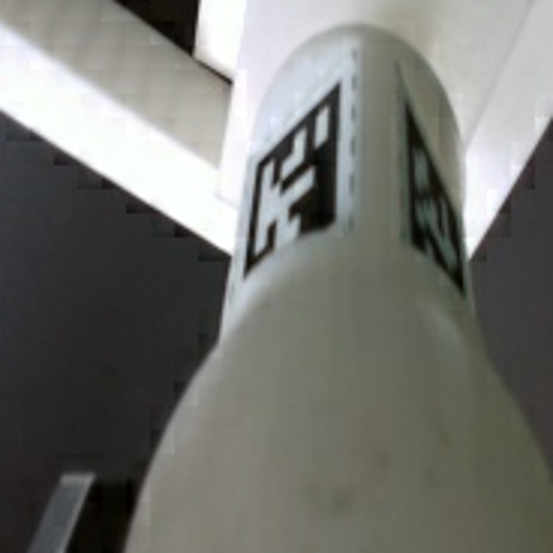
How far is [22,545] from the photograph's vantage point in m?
0.36

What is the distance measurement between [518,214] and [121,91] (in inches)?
6.27

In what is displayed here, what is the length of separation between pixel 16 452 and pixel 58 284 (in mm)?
106

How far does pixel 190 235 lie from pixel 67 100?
7.1 cm

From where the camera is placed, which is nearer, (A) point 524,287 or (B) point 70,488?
(B) point 70,488

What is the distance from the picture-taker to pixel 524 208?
19.6 cm

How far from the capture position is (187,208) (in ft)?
0.56

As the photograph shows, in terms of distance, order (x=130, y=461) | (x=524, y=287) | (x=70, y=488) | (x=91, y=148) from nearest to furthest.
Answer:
(x=70, y=488) < (x=91, y=148) < (x=524, y=287) < (x=130, y=461)

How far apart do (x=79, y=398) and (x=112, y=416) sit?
1.9cm

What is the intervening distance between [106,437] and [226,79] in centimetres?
16.8

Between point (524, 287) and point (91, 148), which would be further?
point (524, 287)

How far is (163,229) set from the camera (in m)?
0.22

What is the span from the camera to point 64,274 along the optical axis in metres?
0.24

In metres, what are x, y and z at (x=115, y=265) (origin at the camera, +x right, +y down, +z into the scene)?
(-0.077, -0.003, 0.232)

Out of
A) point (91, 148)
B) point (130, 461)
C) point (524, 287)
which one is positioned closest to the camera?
point (91, 148)

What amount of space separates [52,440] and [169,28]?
19.0 centimetres

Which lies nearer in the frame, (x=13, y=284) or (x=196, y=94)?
(x=196, y=94)

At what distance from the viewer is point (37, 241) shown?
23.0 centimetres

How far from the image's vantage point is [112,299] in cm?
24.2

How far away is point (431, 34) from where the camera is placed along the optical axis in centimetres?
10.8

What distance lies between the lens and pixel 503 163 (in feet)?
0.50

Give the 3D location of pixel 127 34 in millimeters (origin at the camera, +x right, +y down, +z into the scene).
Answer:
(-53, -48, 171)

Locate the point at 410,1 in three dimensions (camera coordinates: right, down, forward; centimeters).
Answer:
(3.0, -3.5, 10.5)
